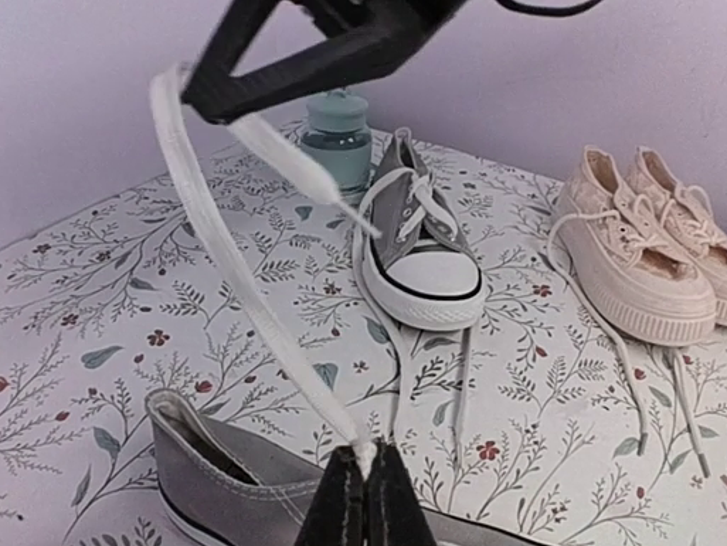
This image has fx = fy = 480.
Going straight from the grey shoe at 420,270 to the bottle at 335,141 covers 21.4 cm.
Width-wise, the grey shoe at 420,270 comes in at 8.9 cm.
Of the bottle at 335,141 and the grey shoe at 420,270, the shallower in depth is the grey shoe.
